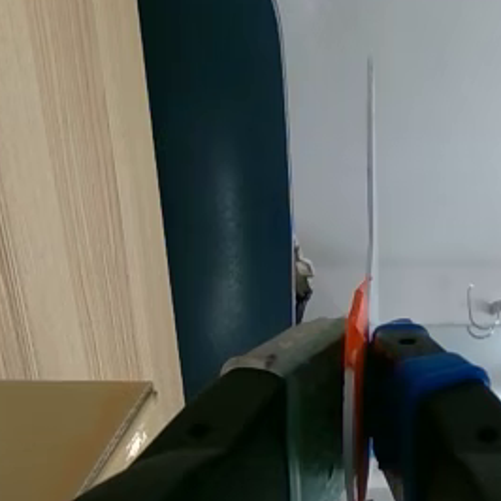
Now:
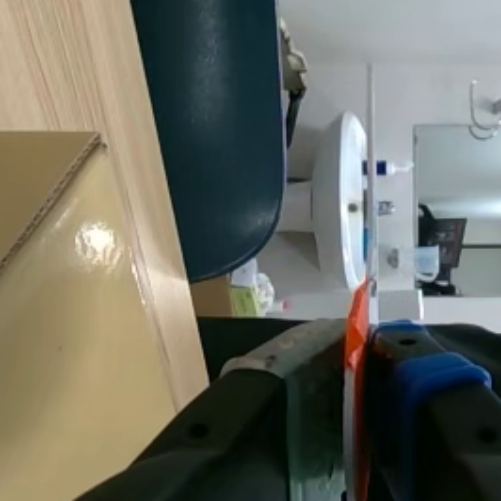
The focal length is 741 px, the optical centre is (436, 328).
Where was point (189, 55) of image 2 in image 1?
[212, 279]
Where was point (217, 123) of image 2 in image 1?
[233, 337]
